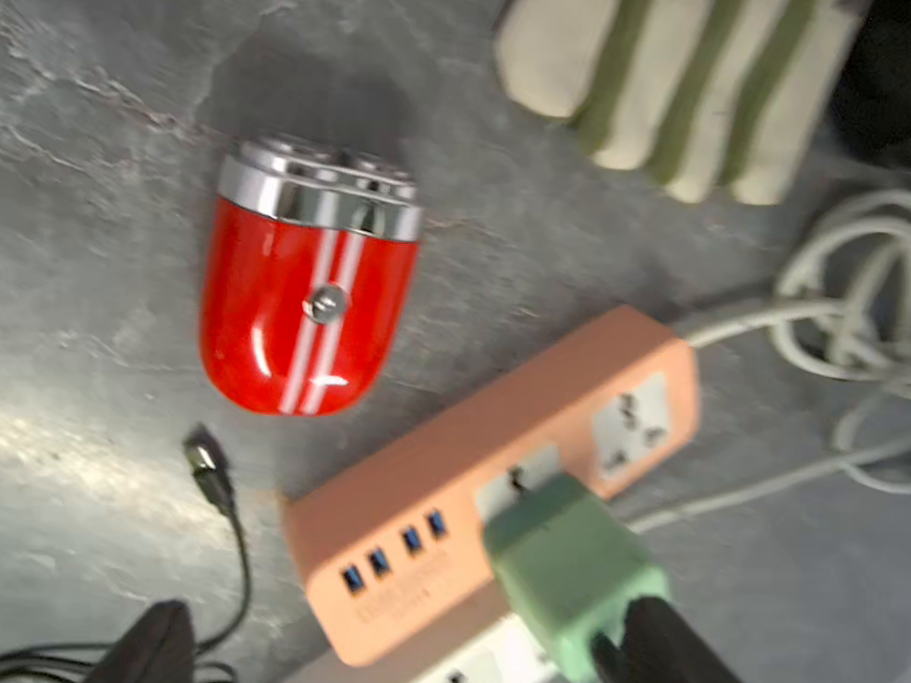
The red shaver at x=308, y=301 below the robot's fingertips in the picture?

No.

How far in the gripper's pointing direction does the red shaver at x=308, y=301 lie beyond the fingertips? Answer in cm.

7.0 cm or so.

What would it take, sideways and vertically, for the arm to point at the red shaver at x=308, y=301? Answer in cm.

The move is 2.1 cm to the left and 1.6 cm up.

